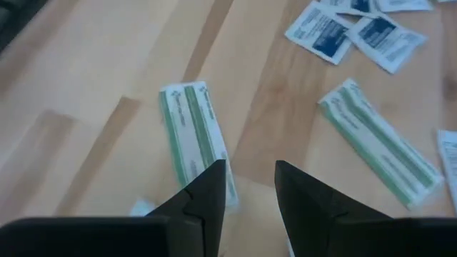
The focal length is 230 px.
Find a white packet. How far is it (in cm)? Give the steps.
Location: (318, 29)
Opposite edges: (299, 17), (349, 46)
Span in the image = √((349 - 299)² + (46 - 17)²) = 58 px
True span ≈ 4.6 cm
Distance = focal length · true span / span in the image = 230 · 4.6 / 58 = 18.2 cm
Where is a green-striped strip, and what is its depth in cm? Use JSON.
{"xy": [362, 150], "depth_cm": 14.9}
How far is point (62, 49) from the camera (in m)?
0.170
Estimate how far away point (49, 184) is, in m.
0.136
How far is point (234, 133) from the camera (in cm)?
15.1
